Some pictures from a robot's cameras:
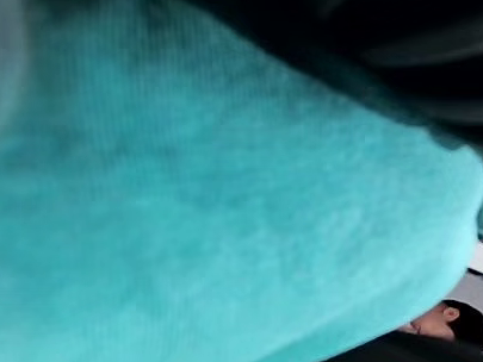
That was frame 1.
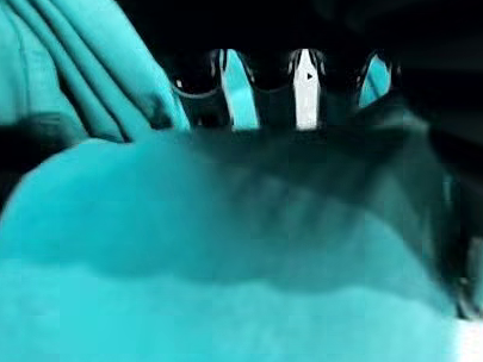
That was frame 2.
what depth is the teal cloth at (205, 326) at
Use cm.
approximately 8.1 centimeters
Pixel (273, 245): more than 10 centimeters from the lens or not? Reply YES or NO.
NO
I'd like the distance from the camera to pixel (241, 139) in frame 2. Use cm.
approximately 10.7 centimeters
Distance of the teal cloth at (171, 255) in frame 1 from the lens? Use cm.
approximately 7.6 centimeters
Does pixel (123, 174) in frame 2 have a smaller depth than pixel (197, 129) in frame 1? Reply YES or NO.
NO
